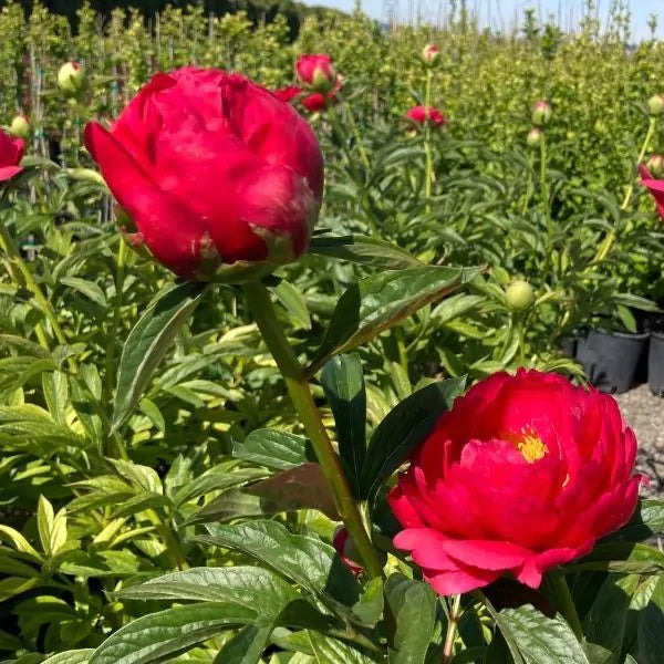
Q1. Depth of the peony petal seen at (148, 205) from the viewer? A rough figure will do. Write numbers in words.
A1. five hundred eighty-seven millimetres

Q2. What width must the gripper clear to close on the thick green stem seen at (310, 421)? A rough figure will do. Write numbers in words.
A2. nine millimetres

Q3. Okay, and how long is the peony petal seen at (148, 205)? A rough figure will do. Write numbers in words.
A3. eighty millimetres

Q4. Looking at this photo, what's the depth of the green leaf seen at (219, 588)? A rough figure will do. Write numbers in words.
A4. six hundred ninety-four millimetres

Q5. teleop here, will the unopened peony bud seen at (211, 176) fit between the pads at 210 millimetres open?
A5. yes

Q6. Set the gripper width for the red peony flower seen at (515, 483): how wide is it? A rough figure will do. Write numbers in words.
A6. one hundred twenty-two millimetres

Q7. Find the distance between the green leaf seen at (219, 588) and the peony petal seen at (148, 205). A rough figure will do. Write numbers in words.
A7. two hundred twenty-three millimetres

